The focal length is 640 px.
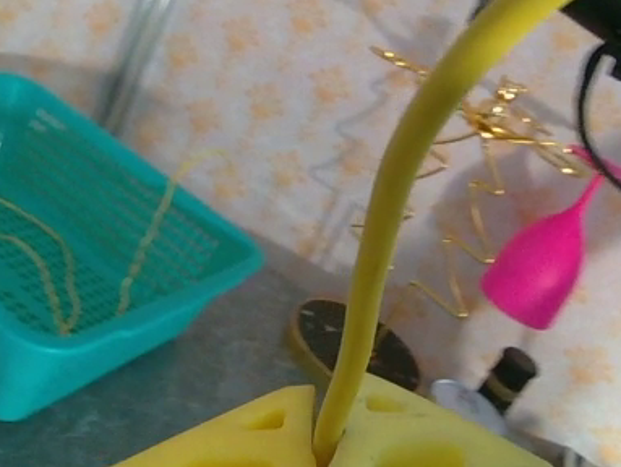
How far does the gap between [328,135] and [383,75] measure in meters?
0.103

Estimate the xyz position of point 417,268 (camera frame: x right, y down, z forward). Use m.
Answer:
(0.130, 0.041, 0.781)

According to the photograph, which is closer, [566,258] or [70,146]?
[566,258]

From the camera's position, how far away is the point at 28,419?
449mm

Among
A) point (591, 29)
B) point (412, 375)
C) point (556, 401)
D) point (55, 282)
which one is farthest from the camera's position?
point (556, 401)

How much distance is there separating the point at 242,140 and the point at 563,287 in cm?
44.4

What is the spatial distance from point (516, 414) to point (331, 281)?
27.0 cm

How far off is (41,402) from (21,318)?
105 mm

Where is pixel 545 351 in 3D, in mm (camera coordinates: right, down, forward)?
(269, 133, 735)

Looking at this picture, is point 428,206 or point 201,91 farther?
point 201,91

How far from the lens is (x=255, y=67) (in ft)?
2.663

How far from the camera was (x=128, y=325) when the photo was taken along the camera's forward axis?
16.13 inches

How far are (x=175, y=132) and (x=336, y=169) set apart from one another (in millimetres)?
243

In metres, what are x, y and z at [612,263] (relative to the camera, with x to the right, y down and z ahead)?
(0.326, 0.032, 0.684)

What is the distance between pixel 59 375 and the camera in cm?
42.1

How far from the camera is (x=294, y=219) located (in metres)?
0.838

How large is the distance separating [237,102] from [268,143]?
0.069m

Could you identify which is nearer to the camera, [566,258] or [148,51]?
[566,258]

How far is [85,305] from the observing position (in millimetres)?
565

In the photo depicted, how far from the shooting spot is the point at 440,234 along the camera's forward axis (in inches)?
29.92

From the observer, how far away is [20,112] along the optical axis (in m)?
0.656

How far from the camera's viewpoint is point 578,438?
742mm

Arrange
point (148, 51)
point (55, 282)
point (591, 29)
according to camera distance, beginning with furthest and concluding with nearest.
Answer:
1. point (148, 51)
2. point (55, 282)
3. point (591, 29)
